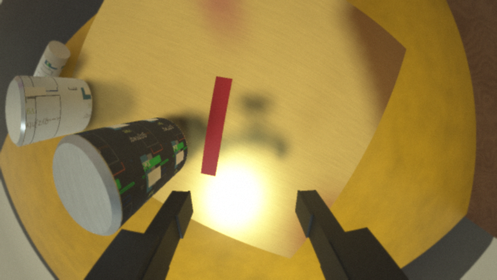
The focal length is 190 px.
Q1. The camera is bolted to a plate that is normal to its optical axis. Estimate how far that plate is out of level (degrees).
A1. 11

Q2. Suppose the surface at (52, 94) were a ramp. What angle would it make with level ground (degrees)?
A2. 90

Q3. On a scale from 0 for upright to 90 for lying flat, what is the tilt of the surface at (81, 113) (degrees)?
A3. 0

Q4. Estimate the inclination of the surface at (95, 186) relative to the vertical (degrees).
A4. 90

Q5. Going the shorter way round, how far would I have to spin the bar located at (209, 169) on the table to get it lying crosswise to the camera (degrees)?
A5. 79

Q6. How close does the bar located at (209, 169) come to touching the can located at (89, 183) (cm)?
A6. 1.7

